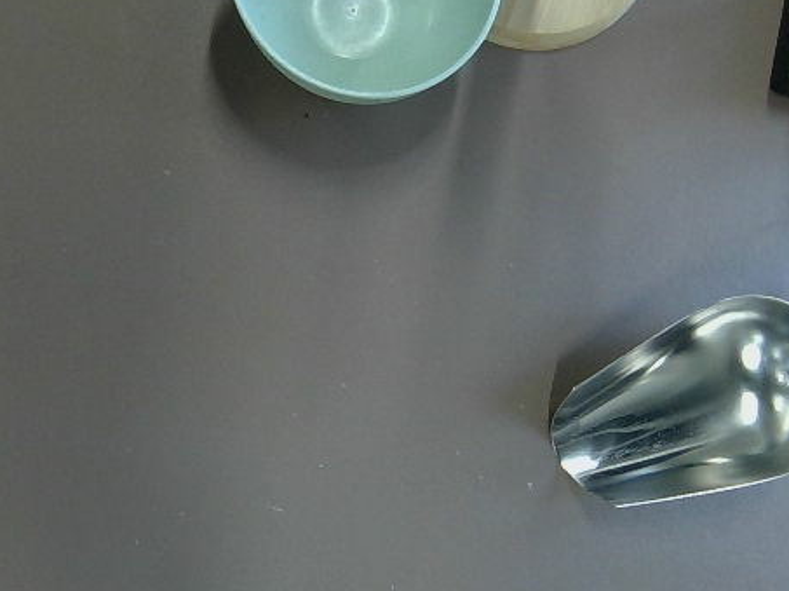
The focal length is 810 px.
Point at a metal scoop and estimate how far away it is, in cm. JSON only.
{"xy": [730, 400], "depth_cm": 42.2}
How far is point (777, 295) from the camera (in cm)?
46.0
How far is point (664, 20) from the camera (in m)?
0.460
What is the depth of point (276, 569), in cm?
41.9
